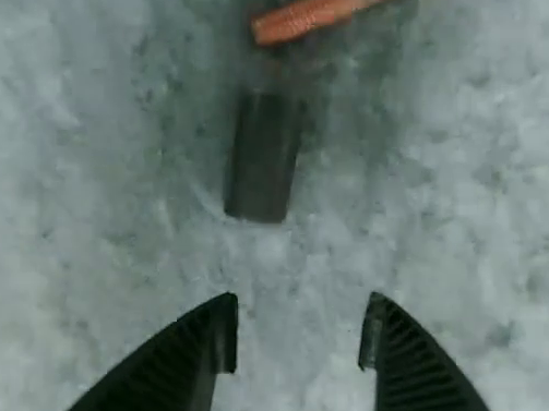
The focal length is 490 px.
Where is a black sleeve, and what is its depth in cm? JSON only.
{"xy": [264, 155], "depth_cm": 13.1}
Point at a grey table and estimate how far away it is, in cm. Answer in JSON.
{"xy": [46, 172], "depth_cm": 14.1}
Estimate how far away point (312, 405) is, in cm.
15.3
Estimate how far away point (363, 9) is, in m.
0.136
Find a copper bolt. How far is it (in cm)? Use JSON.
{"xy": [342, 0], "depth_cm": 12.8}
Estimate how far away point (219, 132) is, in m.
0.140
